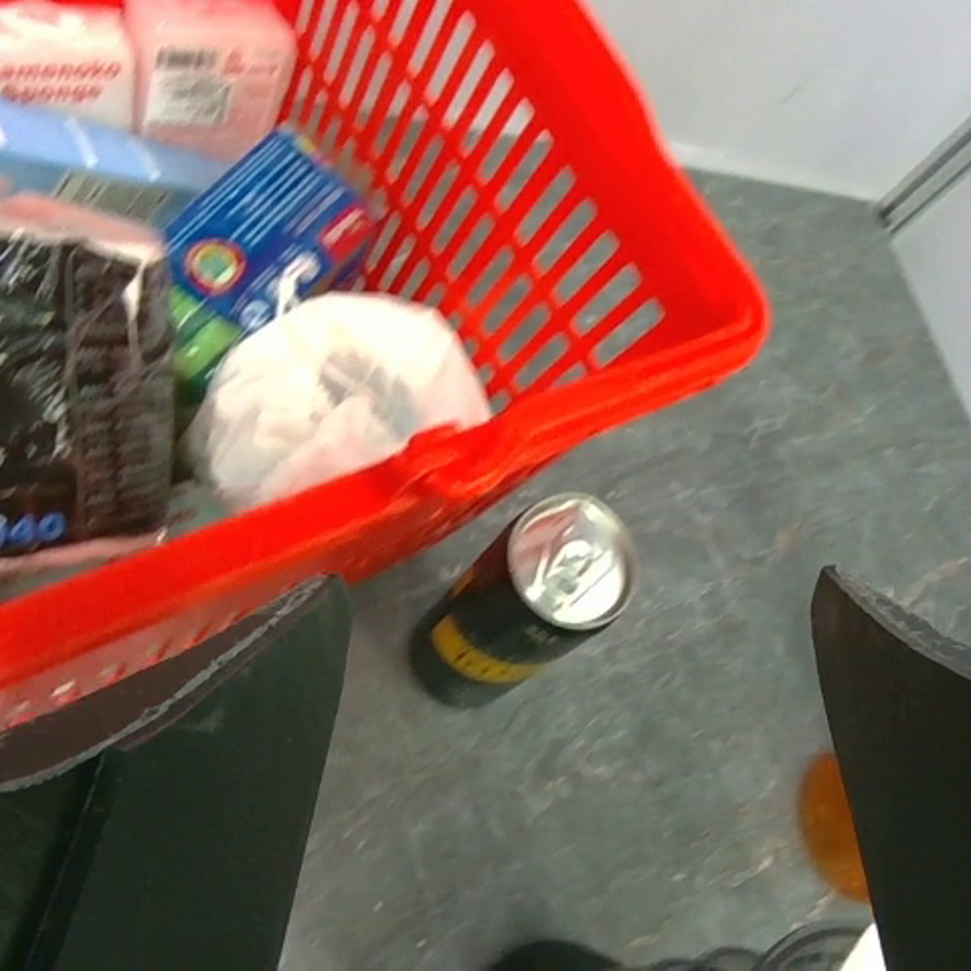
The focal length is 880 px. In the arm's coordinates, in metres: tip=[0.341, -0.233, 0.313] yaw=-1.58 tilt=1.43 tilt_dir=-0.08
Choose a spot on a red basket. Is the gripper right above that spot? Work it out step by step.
Red basket: at (468, 100)
Spot straight below the gripper: (278, 842)
Offset right in the image ≈ -0.002 m
Offset up in the image ≈ 0.261 m
Image right, in the arm's axes = (cos(yaw), sin(yaw)) = (cos(-1.58), sin(-1.58)) = (-0.009, -1.000)
Image up, in the arm's axes = (-sin(yaw), cos(yaw)) = (1.000, -0.009)
Move = offset right × image right + offset up × image up = -0.002 × (-0.009, -1.000) + 0.261 × (1.000, -0.009) = (0.261, 0.000) m
New position = tip + move = (0.341, -0.233) + (0.261, 0.000) = (0.602, -0.233) m
Distance to move = √(0.261² + 0.000²) = 0.261 m
Lined up (within 0.02 m)? 0.261 ≥ 0.02, so no
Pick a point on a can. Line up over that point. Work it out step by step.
Can: at (539, 595)
Spot straight below the gripper: (278, 842)
Offset right in the image ≈ 0.058 m
Offset up in the image ≈ 0.073 m
Image right, in the arm's axes = (cos(yaw), sin(yaw)) = (cos(-1.58), sin(-1.58)) = (-0.009, -1.000)
Image up, in the arm's axes = (-sin(yaw), cos(yaw)) = (1.000, -0.009)
Move = offset right × image right + offset up × image up = 0.058 × (-0.009, -1.000) + 0.073 × (1.000, -0.009) = (0.072, -0.059) m
New position = tip + move = (0.341, -0.233) + (0.072, -0.059) = (0.413, -0.292) m
Distance to move = √(0.072² + (-0.059)²) = 0.093 m
Lined up before the move (within 0.02 m)? 0.093 ≥ 0.02, so no
